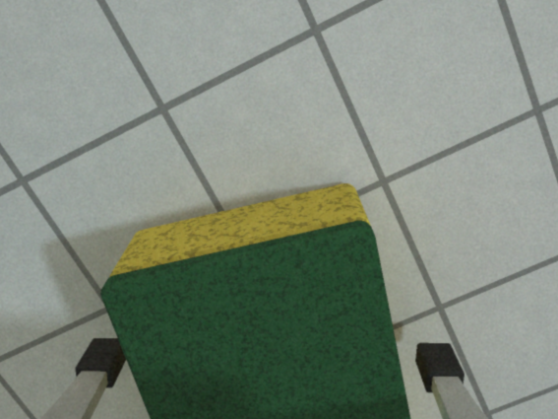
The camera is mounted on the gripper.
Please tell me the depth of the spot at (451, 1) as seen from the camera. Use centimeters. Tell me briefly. The spot at (451, 1) is at a depth of 15 centimeters.
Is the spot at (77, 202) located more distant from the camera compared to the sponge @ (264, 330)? yes
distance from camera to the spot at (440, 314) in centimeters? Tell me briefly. The spot at (440, 314) has a depth from the camera of 18 centimeters.
